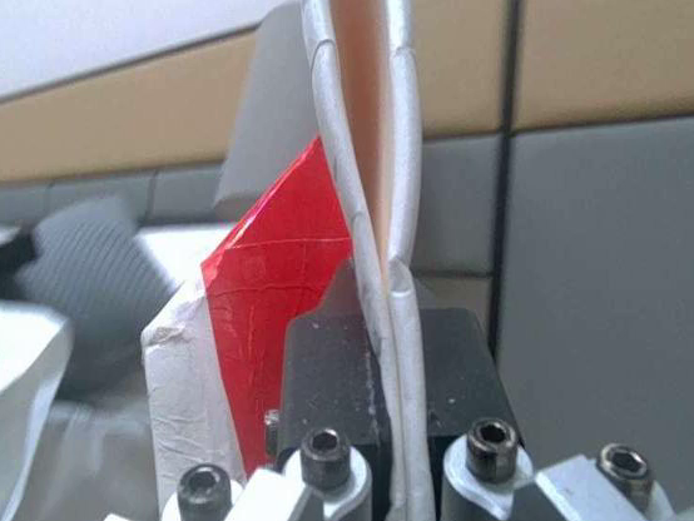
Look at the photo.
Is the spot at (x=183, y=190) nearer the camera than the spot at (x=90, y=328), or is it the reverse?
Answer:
spot at (x=90, y=328)
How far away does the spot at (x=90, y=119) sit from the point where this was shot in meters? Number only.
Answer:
1.61
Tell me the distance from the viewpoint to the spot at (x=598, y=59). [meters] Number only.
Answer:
0.85
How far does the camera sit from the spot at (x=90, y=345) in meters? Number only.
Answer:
0.74
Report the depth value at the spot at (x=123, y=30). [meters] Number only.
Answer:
1.60
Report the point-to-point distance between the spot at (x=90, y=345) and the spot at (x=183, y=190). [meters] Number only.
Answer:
0.66
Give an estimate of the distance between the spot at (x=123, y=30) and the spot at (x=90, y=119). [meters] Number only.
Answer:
0.20
